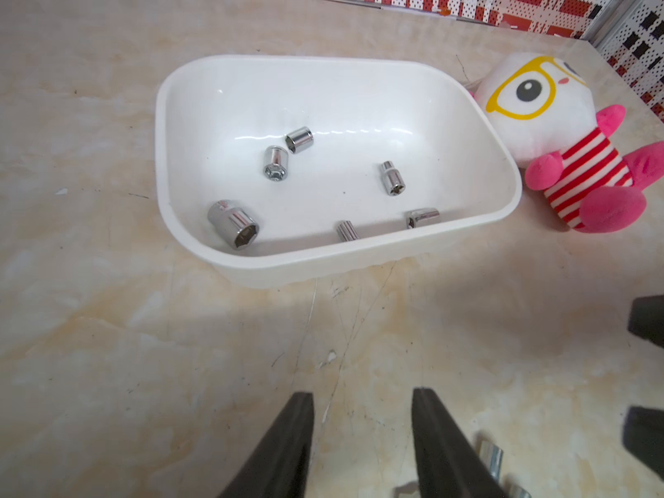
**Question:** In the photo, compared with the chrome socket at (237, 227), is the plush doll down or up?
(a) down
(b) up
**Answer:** b

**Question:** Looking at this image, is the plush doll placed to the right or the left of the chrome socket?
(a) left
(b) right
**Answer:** b

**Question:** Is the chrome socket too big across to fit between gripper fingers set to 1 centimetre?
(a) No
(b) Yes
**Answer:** b

